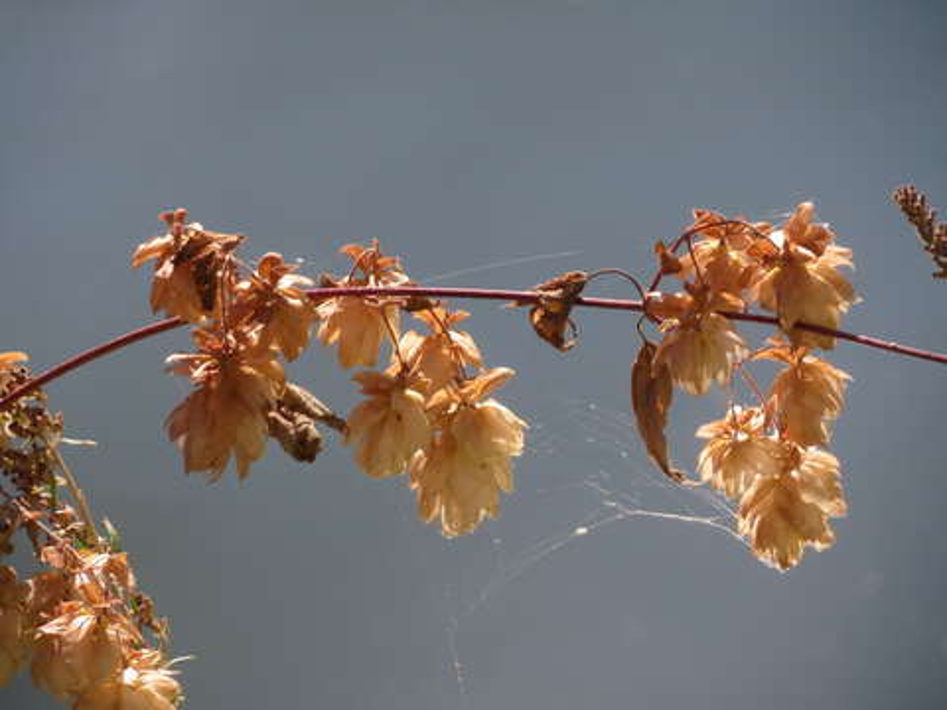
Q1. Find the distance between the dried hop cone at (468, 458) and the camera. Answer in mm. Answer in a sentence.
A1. The depth of the dried hop cone at (468, 458) is 325 millimeters.

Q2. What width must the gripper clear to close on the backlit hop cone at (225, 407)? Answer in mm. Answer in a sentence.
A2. Edge to edge, the backlit hop cone at (225, 407) spans 28 millimeters.

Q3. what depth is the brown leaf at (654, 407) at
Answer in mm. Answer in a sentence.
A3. The camera sees the brown leaf at (654, 407) at a depth of 306 millimeters.

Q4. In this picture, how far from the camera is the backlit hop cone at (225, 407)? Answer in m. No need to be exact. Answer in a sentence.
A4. In camera coordinates, the backlit hop cone at (225, 407) has a depth of 0.30 meters.

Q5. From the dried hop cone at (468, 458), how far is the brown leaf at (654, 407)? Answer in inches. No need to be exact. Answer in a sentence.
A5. Taking depth into account, the dried hop cone at (468, 458) and the brown leaf at (654, 407) are 2 inches apart.

